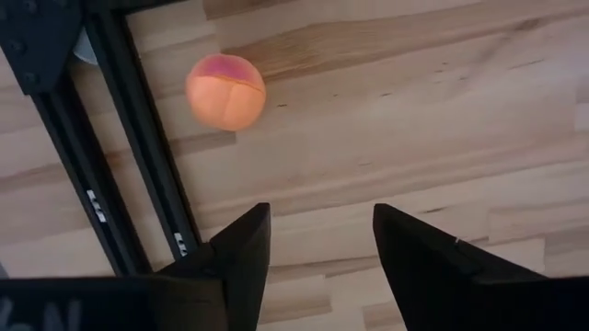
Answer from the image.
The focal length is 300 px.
the peach ball horizontal side vs hand ... Left.
Wrist image vertical direction from the gripper's centerline for the peach ball ... Up.
fingertip approach offset of the peach ball ... 10cm.
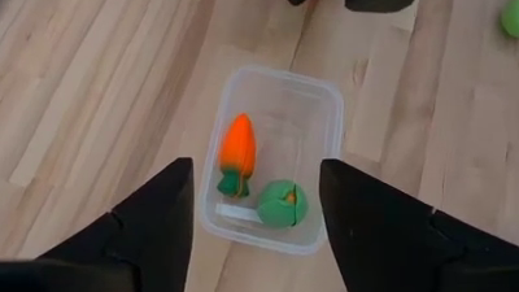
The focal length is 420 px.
fingertip approach offset of the orange carrot at x=238, y=146 ... 31cm.
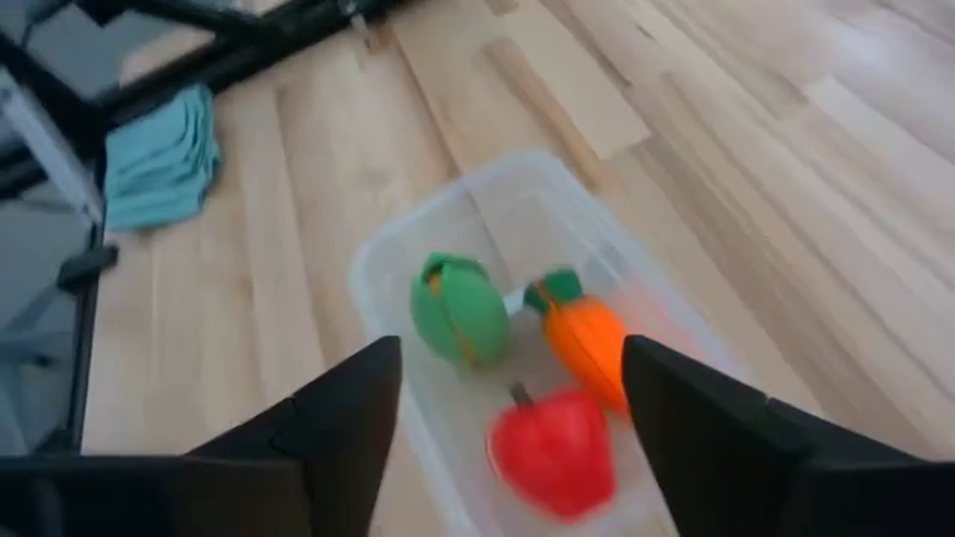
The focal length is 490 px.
fingertip approach offset of the orange carrot ... 12cm.
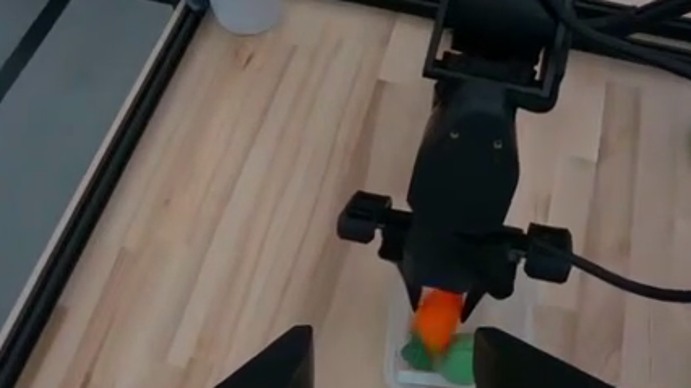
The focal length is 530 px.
fingertip approach offset of the carrot at x=440, y=319 ... 31cm.
